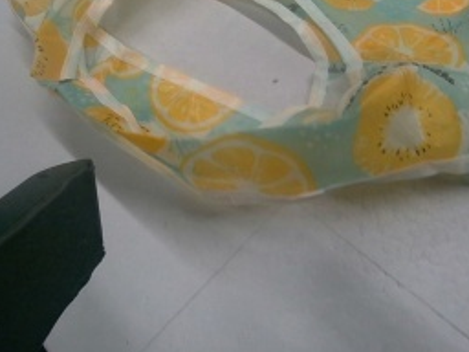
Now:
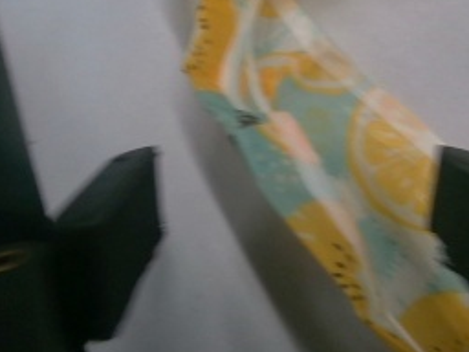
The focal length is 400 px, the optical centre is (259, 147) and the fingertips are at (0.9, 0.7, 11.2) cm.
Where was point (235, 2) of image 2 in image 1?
[63, 37]
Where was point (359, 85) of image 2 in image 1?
[150, 65]
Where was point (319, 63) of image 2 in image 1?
[123, 60]
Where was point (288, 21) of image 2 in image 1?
[103, 43]
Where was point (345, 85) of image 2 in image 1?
[142, 68]
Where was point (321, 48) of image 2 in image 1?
[122, 51]
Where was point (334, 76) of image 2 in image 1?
[134, 65]
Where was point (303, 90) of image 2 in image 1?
[119, 79]
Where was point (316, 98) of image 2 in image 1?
[128, 81]
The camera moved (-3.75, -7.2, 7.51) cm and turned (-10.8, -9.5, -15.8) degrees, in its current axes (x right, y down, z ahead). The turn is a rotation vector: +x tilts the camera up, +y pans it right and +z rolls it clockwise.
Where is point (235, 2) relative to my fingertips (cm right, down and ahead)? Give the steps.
Same point in image 1: (63, 37)
Lens distortion: small
Without the rotation = (63, 37) rotated by (10.8, 9.5, 15.8) degrees = (174, -82)
Shift in y = -82 − 2 = -84 px
Pixels from centre = -82 − 147 = -229 px
Depth = (focal length × move down − pixels from centre × move ahead) / shift = (400 × (-7.2) − (-229) × 7.51) / (-84) = (-2880 − (-1719.79)) / (-84) = -1160.21 / (-84) = 13.8 cm
Right of the camera = (x − centre x) × depth / focal length = (235 − 259) × 13.8 / 400 = -0.8 cm
Down from the camera = (y − centre y) × depth / focal length = (2 − 147) × 13.8 / 400 = -5.0 cm
From the fingertips = (right, down, depth) − fingertips = (-0.8, -5.0, 13.8) − (0.9, 0.7, 11.2) = (-1.7, -5.7, 2.6) cm
Would closing now pinch that exact spot? no
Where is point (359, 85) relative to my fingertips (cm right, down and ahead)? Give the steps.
Same point in image 1: (150, 65)
Lens distortion: small
Without the rotation = (150, 65) rotated by (10.8, 9.5, 15.8) degrees = (251, -33)
Shift in y = -33 − 85 = -118 px
Pixels from centre = -33 − 147 = -180 px
Depth = (focal length × move down − pixels from centre × move ahead) / shift = (400 × (-7.2) − (-180) × 7.51) / (-118) = (-2880 − (-1351.8)) / (-118) = -1528.2 / (-118) = 13.0 cm
Right of the camera = (x − centre x) × depth / focal length = (359 − 259) × 13.0 / 400 = 3.2 cm
Down from the camera = (y − centre y) × depth / focal length = (85 − 147) × 13.0 / 400 = -2.0 cm
From the fingertips = (right, down, depth) − fingertips = (3.2, -2.0, 13.0) − (0.9, 0.7, 11.2) = (2.3, -2.7, 1.8) cm
Would closing now pinch that exact spot? no
